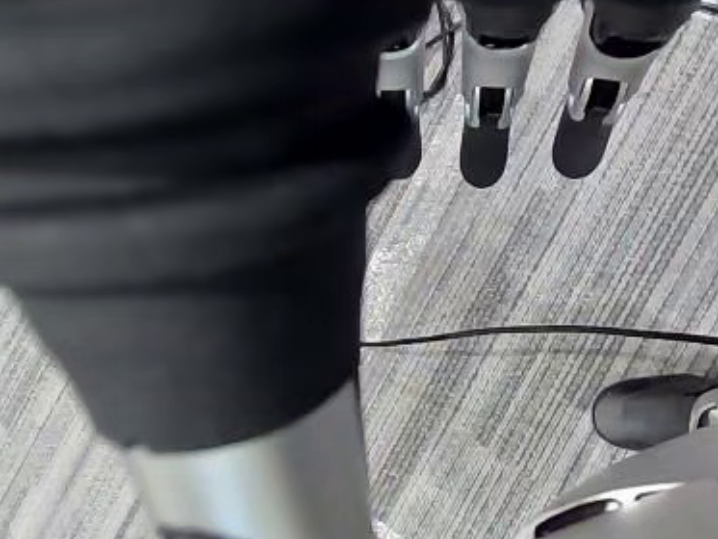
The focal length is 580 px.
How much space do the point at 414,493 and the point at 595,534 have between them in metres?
0.48

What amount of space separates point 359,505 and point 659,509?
11.3 centimetres

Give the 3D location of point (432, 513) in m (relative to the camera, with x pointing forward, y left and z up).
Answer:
(0.596, -0.075, -0.250)

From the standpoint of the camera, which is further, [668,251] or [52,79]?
[668,251]

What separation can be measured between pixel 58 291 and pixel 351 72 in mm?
38

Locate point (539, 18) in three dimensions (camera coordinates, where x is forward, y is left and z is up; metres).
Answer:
(0.122, -0.038, 0.053)

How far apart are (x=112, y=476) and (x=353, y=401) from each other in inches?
30.18

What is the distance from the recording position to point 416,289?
0.62 m

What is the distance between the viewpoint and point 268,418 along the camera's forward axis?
0.235 feet

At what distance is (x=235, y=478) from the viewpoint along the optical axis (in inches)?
2.92

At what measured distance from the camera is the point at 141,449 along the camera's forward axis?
75mm

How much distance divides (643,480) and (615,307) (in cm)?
39.2

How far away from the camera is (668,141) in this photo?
551 millimetres

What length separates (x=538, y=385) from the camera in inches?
22.37

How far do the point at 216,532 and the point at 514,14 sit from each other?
0.348ft

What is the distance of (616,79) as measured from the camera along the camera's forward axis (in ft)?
0.46

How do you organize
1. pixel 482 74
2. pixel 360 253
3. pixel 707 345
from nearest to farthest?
pixel 360 253, pixel 482 74, pixel 707 345

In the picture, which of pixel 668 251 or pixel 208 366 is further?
pixel 668 251

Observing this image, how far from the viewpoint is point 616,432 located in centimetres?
51.3

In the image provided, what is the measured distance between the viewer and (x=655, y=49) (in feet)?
0.41

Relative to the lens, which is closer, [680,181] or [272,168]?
[272,168]

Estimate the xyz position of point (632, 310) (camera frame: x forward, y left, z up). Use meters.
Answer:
(0.544, -0.260, -0.039)

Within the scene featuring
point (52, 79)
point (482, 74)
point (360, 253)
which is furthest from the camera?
point (482, 74)
